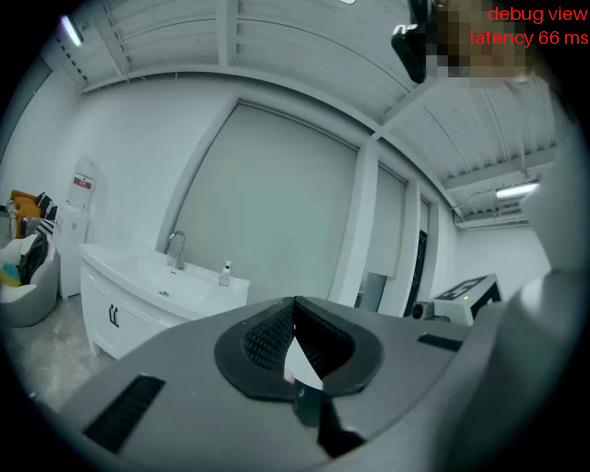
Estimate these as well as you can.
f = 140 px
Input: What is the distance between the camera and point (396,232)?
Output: 165 cm
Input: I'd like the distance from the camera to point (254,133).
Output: 120 cm
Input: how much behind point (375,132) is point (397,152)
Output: 23 cm
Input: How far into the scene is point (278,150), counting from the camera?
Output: 125 cm
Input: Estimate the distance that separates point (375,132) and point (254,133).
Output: 141 cm
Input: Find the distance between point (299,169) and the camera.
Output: 130 cm
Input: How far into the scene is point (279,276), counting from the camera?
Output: 118 cm
